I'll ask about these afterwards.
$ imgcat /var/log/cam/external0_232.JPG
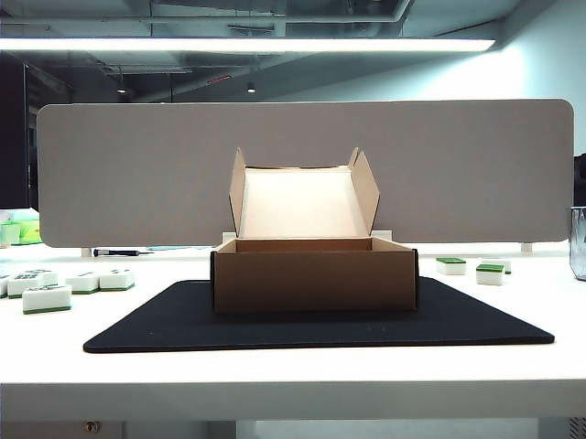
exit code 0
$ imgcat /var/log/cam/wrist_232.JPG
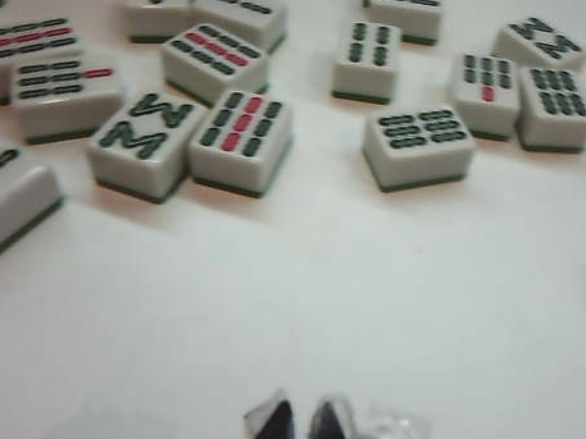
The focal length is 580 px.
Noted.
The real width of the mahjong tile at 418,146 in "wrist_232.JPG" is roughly 0.049 meters.
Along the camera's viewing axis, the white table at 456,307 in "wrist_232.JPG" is 0.225 meters out.
